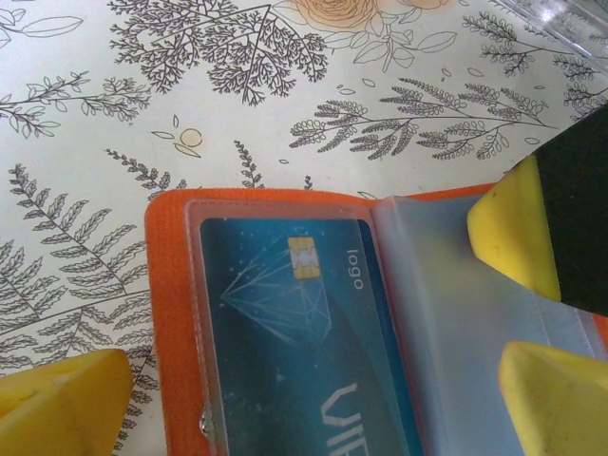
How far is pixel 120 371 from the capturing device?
90mm

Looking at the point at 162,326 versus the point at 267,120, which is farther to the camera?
the point at 267,120

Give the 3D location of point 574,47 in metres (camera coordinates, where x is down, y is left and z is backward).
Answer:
(-0.082, -0.121, -0.166)

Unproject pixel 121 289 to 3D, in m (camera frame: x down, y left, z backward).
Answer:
(0.019, 0.058, -0.114)

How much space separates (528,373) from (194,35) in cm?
15.4

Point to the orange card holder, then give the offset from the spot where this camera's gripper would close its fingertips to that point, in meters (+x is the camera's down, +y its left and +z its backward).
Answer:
(169, 286), offset (-0.022, 0.031, 0.016)

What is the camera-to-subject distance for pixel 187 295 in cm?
7.8

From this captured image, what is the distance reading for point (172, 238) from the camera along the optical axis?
0.08m

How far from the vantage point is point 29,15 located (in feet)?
0.44

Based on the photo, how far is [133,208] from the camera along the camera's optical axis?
12.1 cm

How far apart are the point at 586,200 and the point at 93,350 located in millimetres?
134

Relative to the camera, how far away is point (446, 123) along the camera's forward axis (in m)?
0.15

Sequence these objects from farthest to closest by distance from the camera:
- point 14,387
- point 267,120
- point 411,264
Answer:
1. point 267,120
2. point 411,264
3. point 14,387

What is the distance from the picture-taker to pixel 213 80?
5.43 inches

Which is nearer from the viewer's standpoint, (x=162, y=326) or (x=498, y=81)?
(x=162, y=326)

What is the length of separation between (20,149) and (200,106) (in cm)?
6.1

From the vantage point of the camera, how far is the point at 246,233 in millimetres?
88

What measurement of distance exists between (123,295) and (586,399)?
0.385ft
